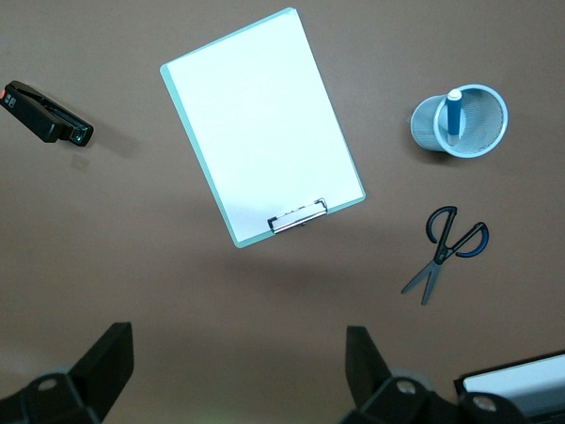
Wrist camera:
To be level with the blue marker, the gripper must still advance 0.28m.
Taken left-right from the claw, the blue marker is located 0.24m right.
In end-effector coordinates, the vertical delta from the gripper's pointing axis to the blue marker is 0.15m up.
